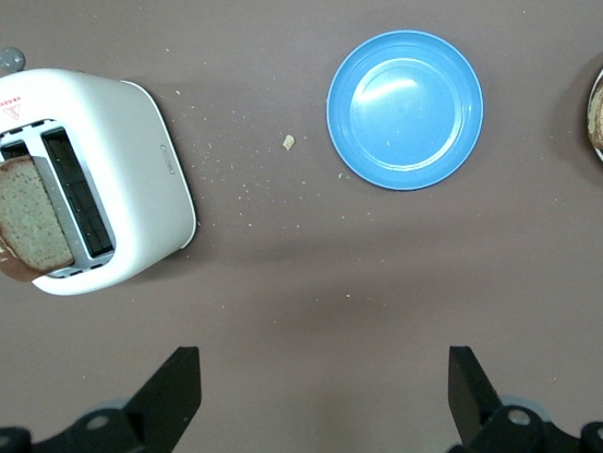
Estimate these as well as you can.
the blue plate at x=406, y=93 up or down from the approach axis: Up.
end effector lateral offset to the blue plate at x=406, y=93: 79 millimetres right.
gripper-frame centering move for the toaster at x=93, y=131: 238 millimetres left, 103 millimetres up.
